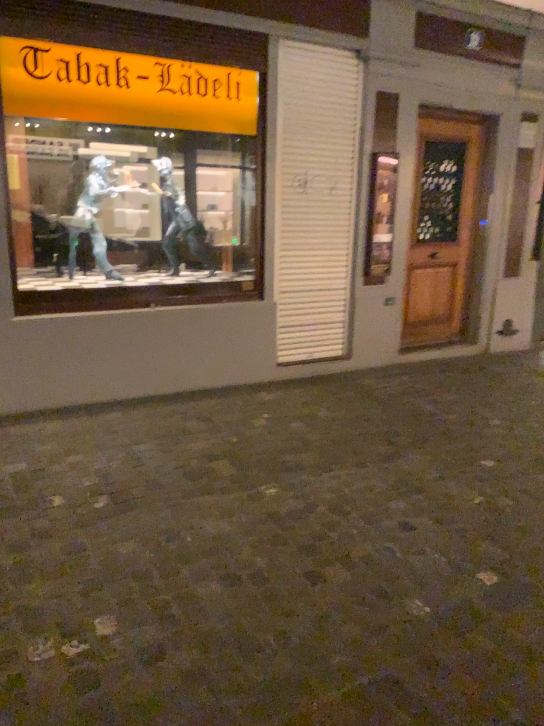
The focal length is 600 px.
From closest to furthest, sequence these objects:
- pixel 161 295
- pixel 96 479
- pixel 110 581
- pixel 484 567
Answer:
1. pixel 110 581
2. pixel 484 567
3. pixel 96 479
4. pixel 161 295

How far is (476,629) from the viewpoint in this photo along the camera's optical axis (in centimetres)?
216

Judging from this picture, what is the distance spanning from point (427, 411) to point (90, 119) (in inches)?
121

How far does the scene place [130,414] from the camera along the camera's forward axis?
13.4ft

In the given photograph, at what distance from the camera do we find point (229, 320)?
15.4ft

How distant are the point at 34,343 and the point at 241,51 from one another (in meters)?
2.53

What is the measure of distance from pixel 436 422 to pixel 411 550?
1.68 meters

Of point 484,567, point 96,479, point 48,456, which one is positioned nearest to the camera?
point 484,567

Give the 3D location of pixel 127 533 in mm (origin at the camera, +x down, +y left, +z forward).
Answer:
(786, 633, 2664)

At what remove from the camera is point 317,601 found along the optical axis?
229 cm

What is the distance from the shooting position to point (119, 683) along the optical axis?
1.88 m

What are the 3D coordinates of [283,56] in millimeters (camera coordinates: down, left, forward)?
(-2218, -93, 4488)

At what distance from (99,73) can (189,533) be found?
9.77 ft

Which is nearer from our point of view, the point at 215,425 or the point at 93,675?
the point at 93,675

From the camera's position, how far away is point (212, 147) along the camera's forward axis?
4.62m

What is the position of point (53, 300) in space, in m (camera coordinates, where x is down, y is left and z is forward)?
(-0.37, 1.47, 4.10)

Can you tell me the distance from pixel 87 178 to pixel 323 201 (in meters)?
1.87

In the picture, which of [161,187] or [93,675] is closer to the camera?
[93,675]

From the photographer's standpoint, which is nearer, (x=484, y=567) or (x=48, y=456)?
(x=484, y=567)

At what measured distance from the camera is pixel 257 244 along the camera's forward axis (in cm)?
476

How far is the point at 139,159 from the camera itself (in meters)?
4.47

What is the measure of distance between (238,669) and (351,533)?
3.17 ft

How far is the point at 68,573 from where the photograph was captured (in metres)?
2.37
